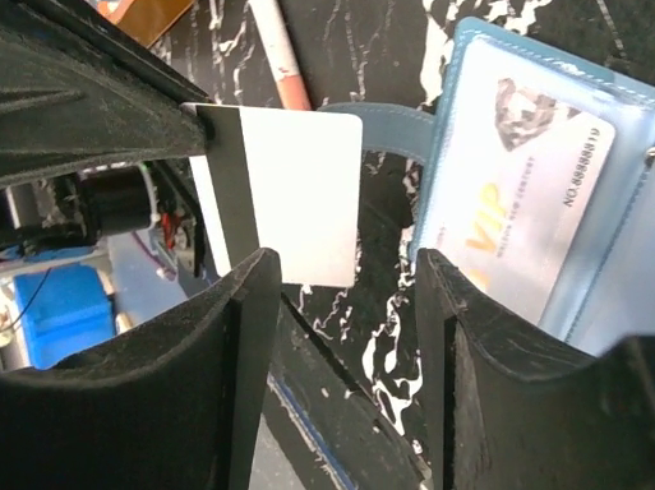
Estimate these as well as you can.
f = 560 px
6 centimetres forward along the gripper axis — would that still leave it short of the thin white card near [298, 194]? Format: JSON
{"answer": false}
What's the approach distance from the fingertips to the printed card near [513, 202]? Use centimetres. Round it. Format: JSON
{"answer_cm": 3}
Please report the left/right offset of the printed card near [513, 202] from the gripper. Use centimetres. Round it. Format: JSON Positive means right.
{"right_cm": 5}
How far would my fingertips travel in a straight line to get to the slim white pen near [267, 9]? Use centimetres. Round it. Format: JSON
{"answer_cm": 18}
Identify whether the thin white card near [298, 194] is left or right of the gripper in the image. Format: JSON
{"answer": "left"}
